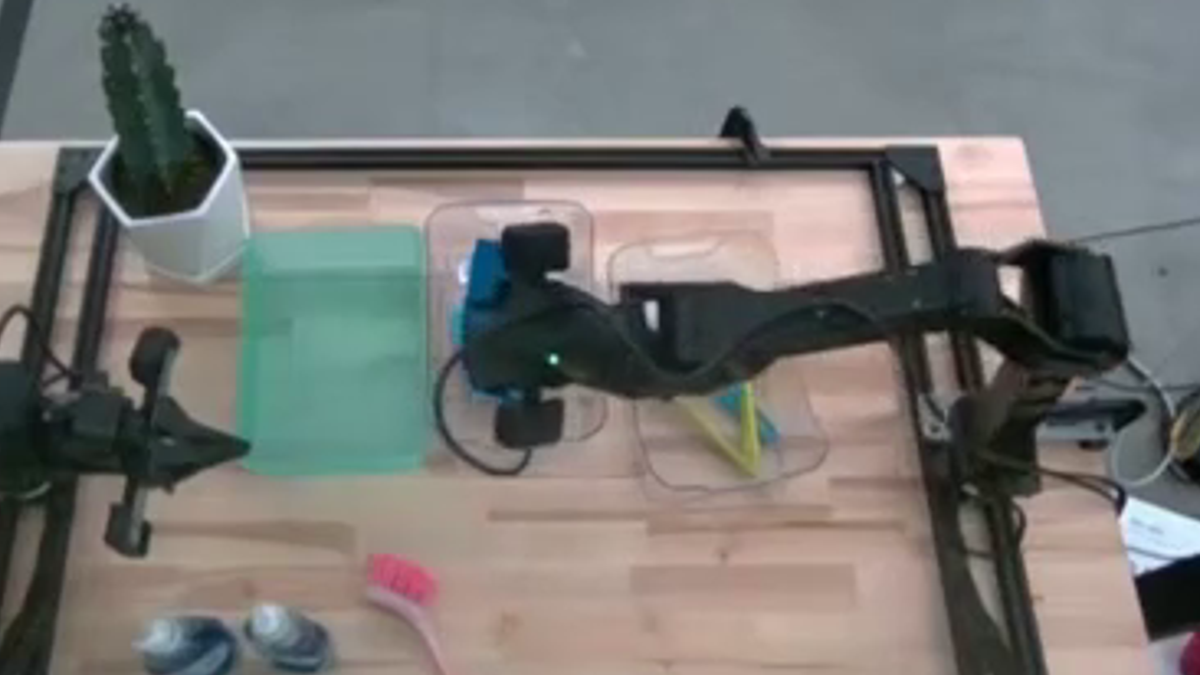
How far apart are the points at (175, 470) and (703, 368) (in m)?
0.443
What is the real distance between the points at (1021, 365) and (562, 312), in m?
0.305
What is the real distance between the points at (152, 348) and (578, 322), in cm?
36.9
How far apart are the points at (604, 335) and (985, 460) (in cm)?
39.0
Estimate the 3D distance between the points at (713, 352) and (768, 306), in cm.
5.1
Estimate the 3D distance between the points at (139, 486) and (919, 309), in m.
0.606
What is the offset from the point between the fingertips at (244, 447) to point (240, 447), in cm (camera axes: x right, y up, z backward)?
-0.2, 0.1, 0.5
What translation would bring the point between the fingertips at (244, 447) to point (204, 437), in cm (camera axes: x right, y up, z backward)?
-3.1, 0.9, 0.7
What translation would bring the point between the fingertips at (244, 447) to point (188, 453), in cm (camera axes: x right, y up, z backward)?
-4.3, -0.4, 1.4
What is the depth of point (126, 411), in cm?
85.2
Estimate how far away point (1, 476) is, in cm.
91.2
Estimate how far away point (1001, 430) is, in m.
0.862
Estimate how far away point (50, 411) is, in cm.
85.8
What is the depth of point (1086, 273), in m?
0.688
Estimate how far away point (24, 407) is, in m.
0.805
